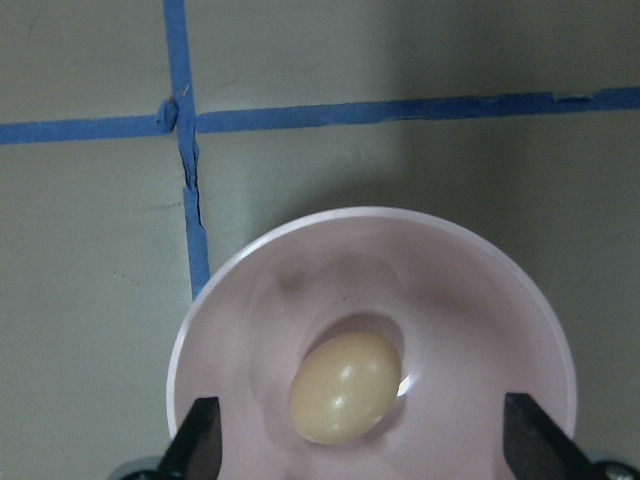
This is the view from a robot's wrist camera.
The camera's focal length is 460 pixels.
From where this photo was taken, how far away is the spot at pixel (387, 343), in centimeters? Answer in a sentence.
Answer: Looking through the camera, the spot at pixel (387, 343) is about 21.6 centimeters away.
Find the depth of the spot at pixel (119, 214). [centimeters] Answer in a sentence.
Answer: From the lens, the spot at pixel (119, 214) is about 23.3 centimeters away.
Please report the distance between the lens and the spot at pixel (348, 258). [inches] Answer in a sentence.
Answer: Seen from the camera, the spot at pixel (348, 258) lies at a depth of 8.6 inches.
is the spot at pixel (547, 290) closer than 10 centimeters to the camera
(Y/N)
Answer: N
